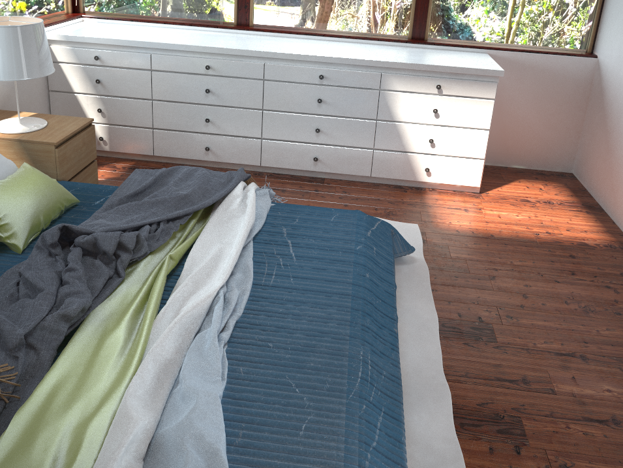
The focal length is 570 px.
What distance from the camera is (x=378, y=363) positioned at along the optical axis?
81.2 inches

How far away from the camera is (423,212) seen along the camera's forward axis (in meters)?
3.66

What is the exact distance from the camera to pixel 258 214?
9.07 feet

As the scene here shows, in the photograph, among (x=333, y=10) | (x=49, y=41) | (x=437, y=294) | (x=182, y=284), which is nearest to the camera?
(x=182, y=284)

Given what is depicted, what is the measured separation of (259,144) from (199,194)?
131cm

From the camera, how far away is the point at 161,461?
1.57m

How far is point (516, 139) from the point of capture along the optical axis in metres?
4.33

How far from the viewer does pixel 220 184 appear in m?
2.85

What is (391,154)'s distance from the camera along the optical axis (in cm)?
387

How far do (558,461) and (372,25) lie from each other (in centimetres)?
310

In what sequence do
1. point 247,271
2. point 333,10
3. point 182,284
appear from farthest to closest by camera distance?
point 333,10 > point 247,271 > point 182,284

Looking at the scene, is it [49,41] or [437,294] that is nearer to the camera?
[437,294]

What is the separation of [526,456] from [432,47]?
113 inches

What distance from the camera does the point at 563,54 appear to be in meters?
4.00

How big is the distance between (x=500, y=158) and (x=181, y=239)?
2875mm

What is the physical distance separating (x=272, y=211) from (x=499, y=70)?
70.4 inches

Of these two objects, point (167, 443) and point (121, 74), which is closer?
point (167, 443)

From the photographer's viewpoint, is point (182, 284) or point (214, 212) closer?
point (182, 284)

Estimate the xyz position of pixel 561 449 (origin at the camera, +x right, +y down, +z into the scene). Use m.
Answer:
(0.86, 0.73, 2.14)

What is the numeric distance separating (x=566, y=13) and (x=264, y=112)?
2.33 m

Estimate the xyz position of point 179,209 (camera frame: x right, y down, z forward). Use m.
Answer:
(-0.59, -0.11, 2.59)

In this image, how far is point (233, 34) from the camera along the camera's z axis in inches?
160

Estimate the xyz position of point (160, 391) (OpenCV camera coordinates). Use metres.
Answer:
(-0.44, 0.45, 1.79)
